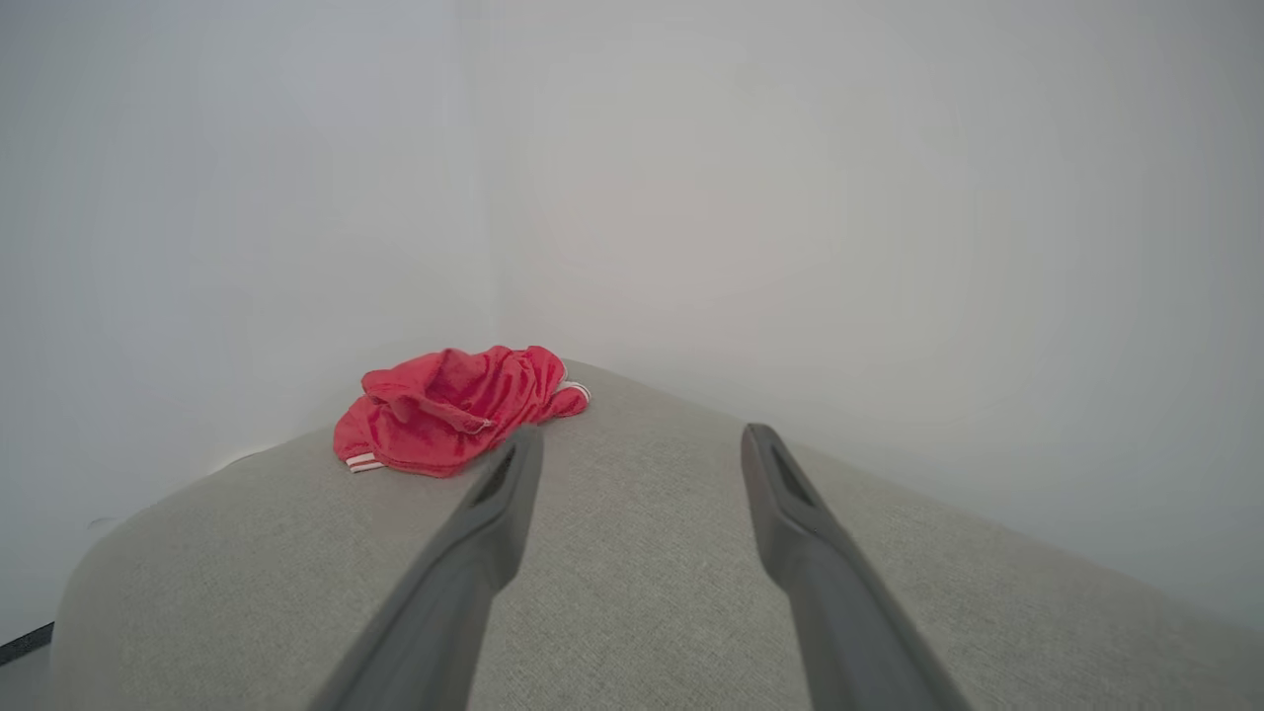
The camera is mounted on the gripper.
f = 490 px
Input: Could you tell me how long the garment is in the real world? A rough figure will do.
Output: 211 millimeters
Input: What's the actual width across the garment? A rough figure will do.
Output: 89 millimeters
